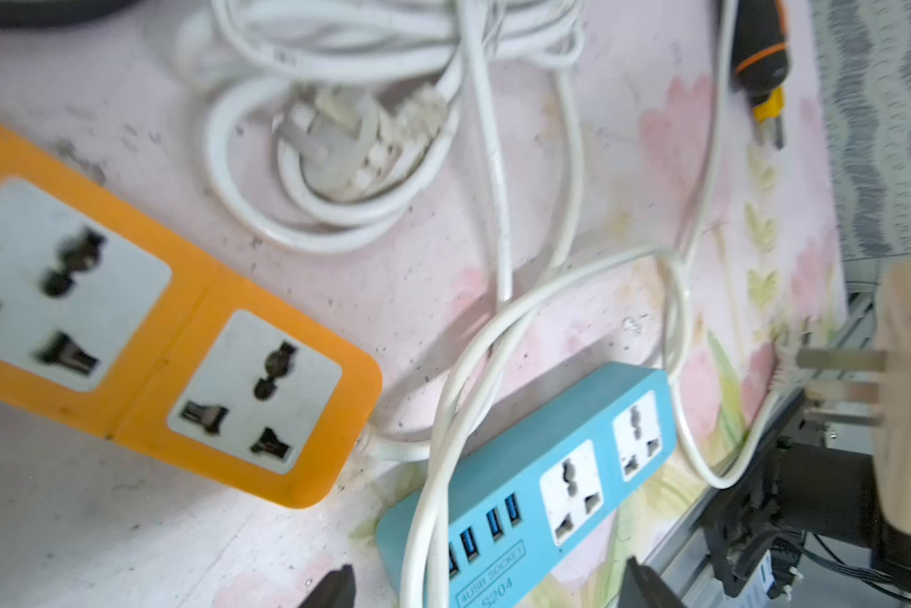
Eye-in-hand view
Query: Of left or right, which half of the picture lacks the orange power strip at pixel [136, 321]?
Result: right
Query: The orange power strip at pixel [136, 321] should sit in the middle of the final image. Adding canvas is not allowed, only trimming: which side, right or left?
Result: right
